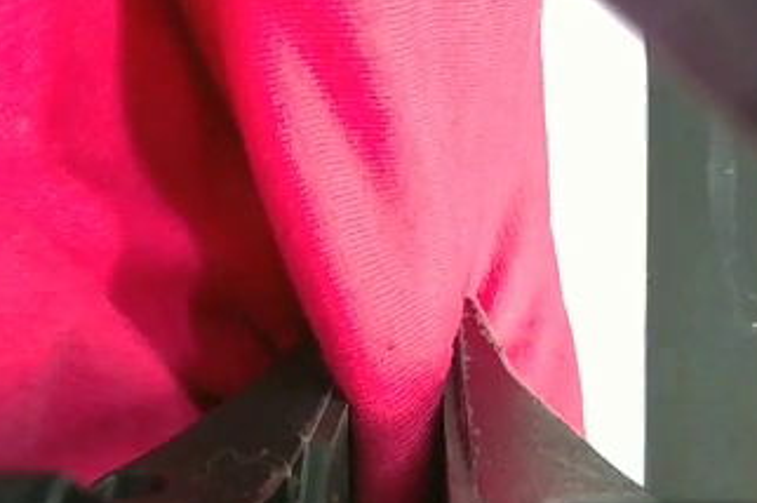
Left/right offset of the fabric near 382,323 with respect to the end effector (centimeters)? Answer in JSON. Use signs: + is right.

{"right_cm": -0.2}

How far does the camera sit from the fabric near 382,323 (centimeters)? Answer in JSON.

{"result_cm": 10.7}

